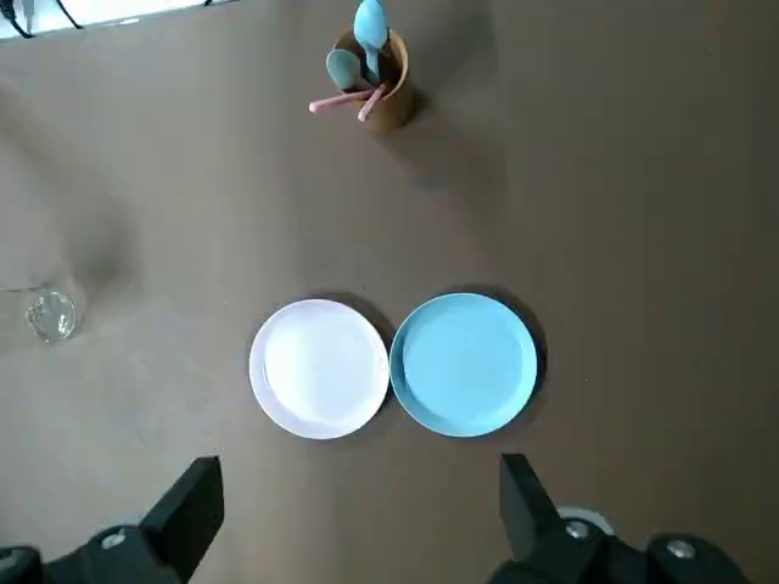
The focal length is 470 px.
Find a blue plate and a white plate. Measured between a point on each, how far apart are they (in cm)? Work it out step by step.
Blue plate: pixel (464, 359), depth ≈ 60.0 cm
White plate: pixel (318, 358), depth ≈ 62.0 cm
Difference in the image plane ≈ 18.9 cm
Depth difference = 62.0 - 60.0 = 2.0 cm
Straight-line distance = √(difference in the image plane² + depth difference²) = √(18.9² + 2.0²) = 19.0 cm
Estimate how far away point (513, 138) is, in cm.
57.5
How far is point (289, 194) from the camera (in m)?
0.61
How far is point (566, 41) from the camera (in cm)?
55.9
